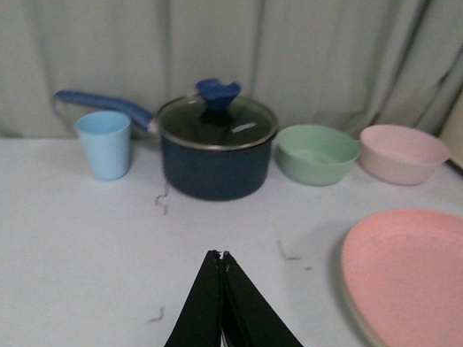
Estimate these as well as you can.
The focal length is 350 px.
What's the camera depth reading for the pink plate at pixel (401,254), in cm? -> I'd say 38.7 cm.
What's the camera depth reading for the blue cup, in cm? -> I'd say 50.6 cm.
I need the width of the blue cup. (Unit: cm) -> 6.6 cm or so.
